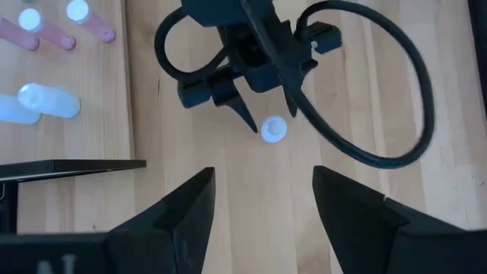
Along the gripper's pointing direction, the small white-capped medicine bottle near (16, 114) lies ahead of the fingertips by 20 centimeters.
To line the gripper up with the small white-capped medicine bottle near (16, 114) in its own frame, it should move 30 centimeters left and 3 centimeters down.
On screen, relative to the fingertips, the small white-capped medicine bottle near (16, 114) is higher.
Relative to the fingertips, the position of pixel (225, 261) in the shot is lower.
